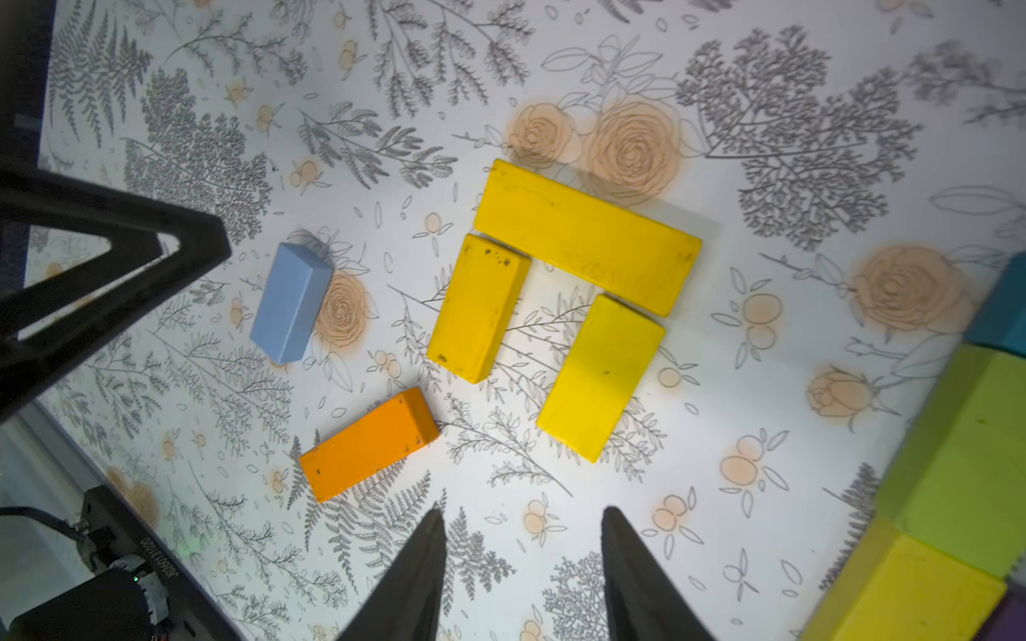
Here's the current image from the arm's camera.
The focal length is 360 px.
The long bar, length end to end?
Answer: Approximately 8.9 centimeters.
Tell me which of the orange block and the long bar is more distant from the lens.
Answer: The orange block.
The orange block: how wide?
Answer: Approximately 2.7 centimeters.
